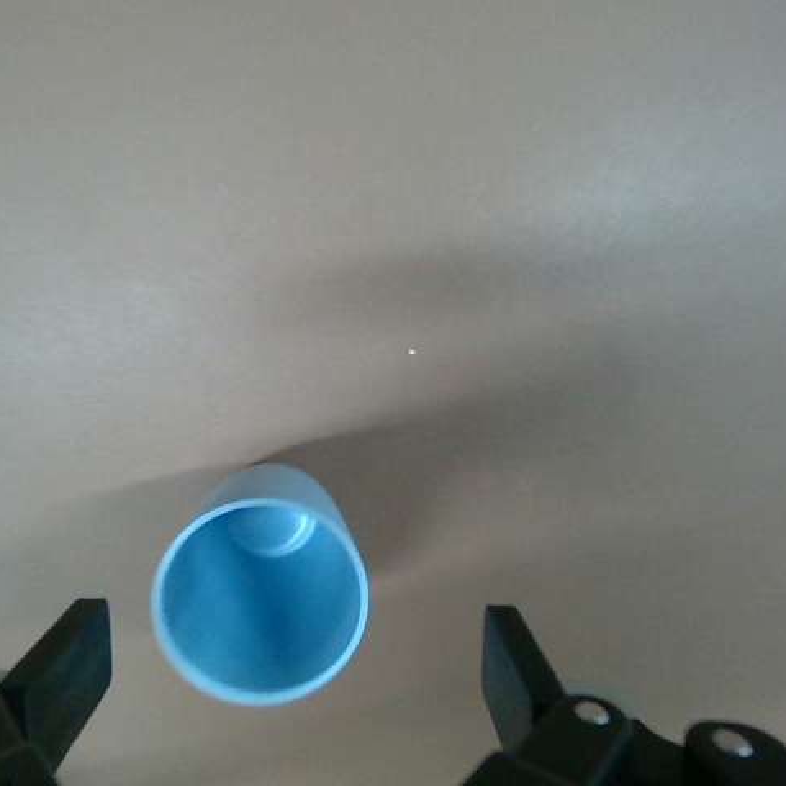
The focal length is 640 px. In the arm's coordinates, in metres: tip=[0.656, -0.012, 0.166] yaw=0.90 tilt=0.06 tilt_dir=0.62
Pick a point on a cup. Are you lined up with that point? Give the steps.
Cup: at (261, 585)
Going straight down, the gripper lands at: (298, 484)
Offset right in the picture: about -0.019 m
Offset up in the picture: about -0.043 m
Picture right, in the arm's axes = (cos(yaw), sin(yaw)) = (cos(0.90), sin(0.90)) = (0.622, 0.783)
Picture up, in the arm's axes = (-sin(yaw), cos(yaw)) = (-0.783, 0.622)
Move = offset right * picture right + offset up * picture up = -0.019 * (0.622, 0.783) + (-0.043) * (-0.783, 0.622) = (0.022, -0.042) m
New position = tip + move = (0.656, -0.012) + (0.022, -0.042) = (0.678, -0.054) m
Length of the move = sqrt(0.022^2 + (-0.042)^2) = 0.047 m
Lined up (within 0.02 m)? 0.047 >= 0.02, so no
